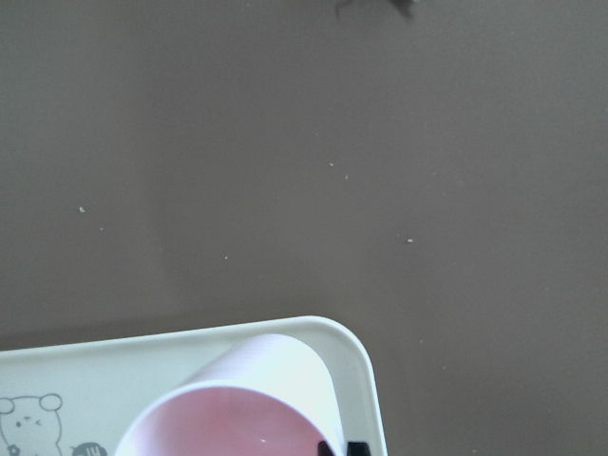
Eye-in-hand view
* **shallower of the point at (9, 286) and the point at (290, 277):** point at (290, 277)
* **straight-line distance the point at (408, 251) to the point at (344, 243) (inches):** 1.4
* **the point at (81, 65) camera range (inches):** 11.4
* **the point at (463, 34) z distance from camera (inches):** 9.3
* **depth to the point at (344, 243) (inches):** 10.1
